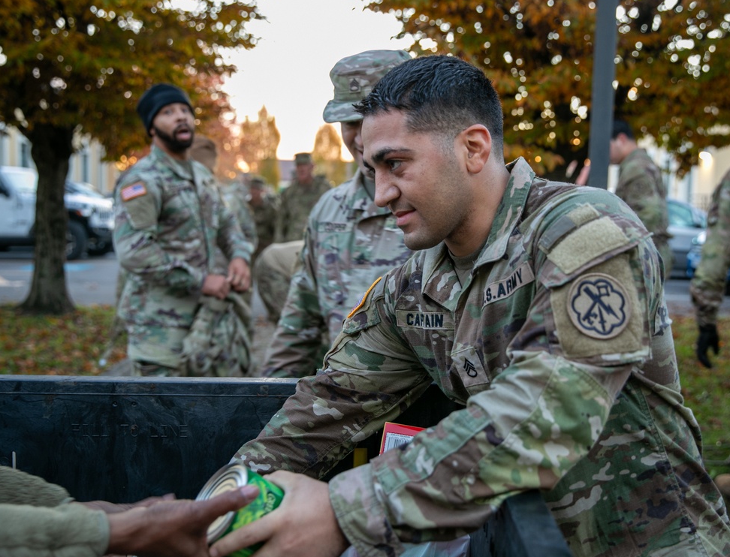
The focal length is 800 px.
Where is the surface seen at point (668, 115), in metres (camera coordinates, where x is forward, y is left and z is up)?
(7.00, -2.64, 1.42)

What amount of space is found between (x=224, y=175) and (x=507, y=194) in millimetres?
60466

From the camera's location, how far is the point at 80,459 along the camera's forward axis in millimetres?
2228

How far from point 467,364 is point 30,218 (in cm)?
1807

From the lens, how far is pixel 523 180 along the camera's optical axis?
1914 mm

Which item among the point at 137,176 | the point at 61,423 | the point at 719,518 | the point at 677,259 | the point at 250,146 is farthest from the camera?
the point at 250,146

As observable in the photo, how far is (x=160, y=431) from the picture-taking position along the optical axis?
2.23m

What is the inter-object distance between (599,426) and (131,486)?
135cm

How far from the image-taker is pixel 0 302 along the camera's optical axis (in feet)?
37.8

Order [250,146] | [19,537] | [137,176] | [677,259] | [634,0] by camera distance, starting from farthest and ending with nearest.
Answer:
1. [250,146]
2. [677,259]
3. [634,0]
4. [137,176]
5. [19,537]

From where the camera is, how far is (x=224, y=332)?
4745 mm

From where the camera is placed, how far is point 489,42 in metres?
6.59

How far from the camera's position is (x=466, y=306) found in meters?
1.89

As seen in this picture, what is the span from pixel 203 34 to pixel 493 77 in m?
3.29

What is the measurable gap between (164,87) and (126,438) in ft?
10.2

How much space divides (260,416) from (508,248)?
0.90 m

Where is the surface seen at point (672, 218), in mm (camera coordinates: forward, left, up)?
(15594, -5975, 1160)

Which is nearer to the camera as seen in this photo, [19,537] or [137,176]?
[19,537]

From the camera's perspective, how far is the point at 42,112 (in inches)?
347

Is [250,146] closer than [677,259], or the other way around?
[677,259]

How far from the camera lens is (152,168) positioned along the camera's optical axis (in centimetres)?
456

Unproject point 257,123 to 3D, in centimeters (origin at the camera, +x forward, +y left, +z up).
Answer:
(6490, 870, 1251)

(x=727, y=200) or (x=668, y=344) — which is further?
(x=727, y=200)
